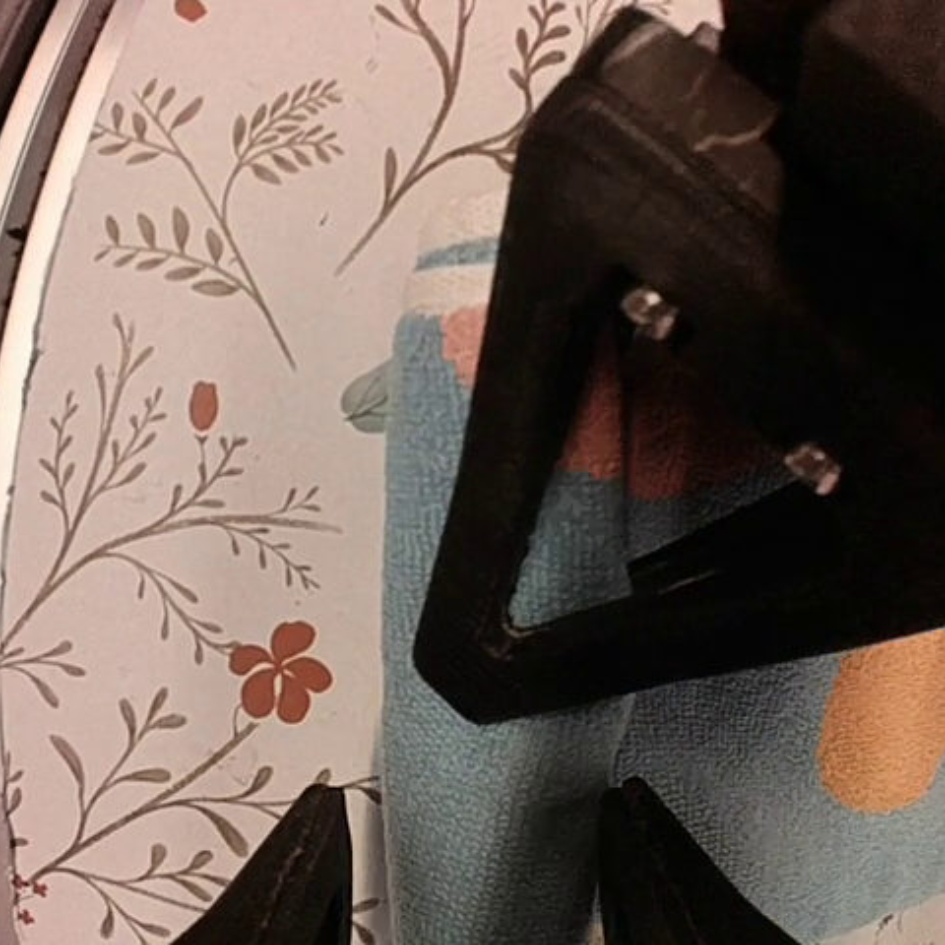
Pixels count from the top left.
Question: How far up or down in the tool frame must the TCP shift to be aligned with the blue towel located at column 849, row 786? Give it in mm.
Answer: 23mm down

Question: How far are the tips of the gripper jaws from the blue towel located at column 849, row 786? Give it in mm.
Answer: 85mm

